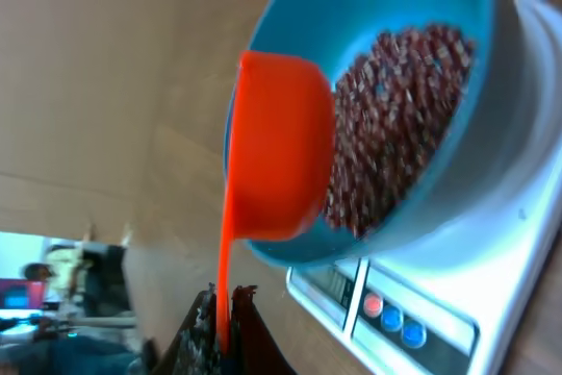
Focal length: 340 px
**the scoop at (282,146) less than 83 millimeters from the end effector fingertips
True or false?**
true

**How far must the jaws travel forward to reach the level of the bowl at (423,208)?**
about 25 millimeters

**Which way should you move, and how far in each direction, so you point directly at the bowl?**
62 millimeters right, 19 millimeters up

